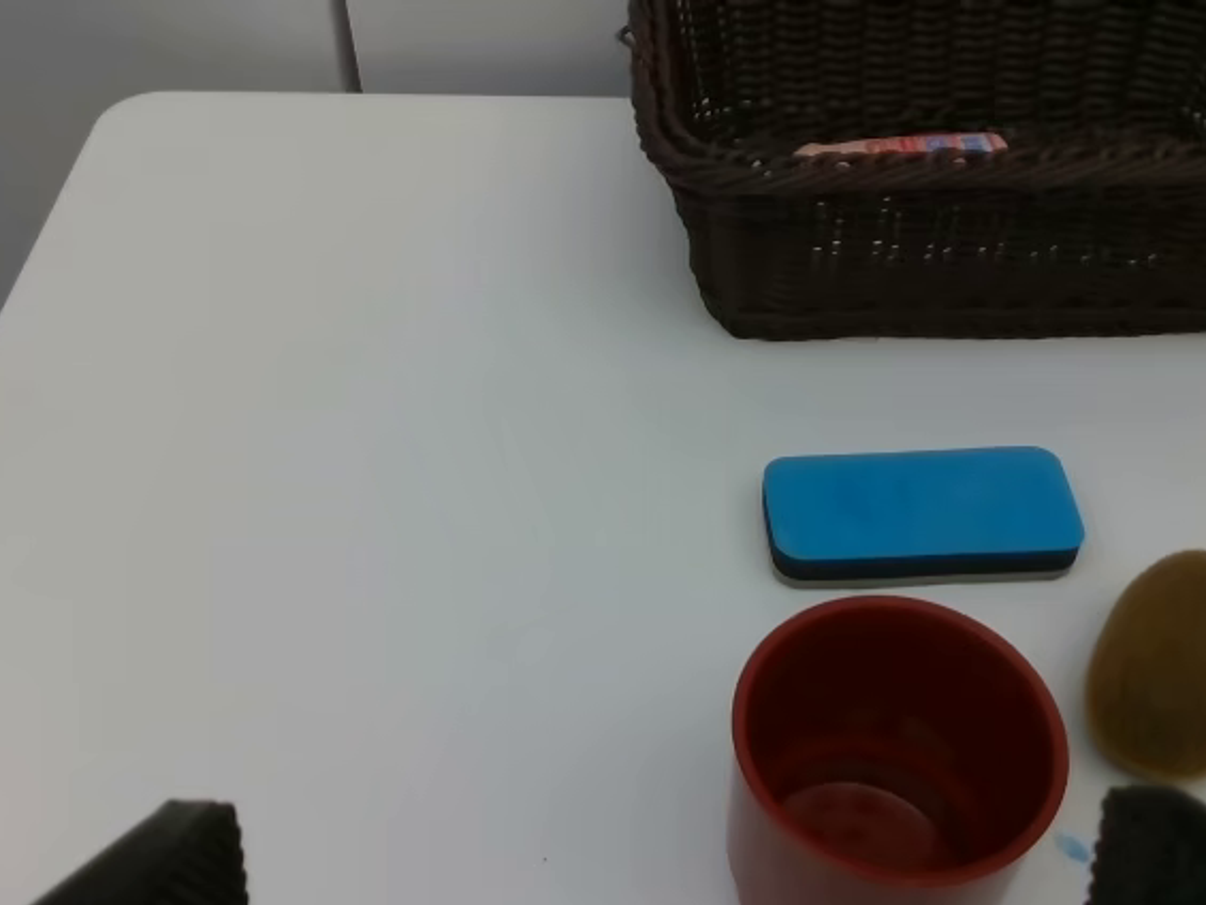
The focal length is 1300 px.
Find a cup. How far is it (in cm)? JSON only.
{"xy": [901, 748], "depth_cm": 39.3}
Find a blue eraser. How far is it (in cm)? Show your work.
Location: (968, 511)
Endpoints: (768, 520), (1077, 509)
Size in the image = sqrt((1077 - 768)^2 + (520 - 509)^2) = 309 px
Real size ≈ 11.1 cm
Depth = focal length * real size / size in the image = 1300 * 11.1 / 309 = 46.7 cm
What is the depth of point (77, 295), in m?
0.566
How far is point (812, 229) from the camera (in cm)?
48.6
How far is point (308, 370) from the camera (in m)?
0.537
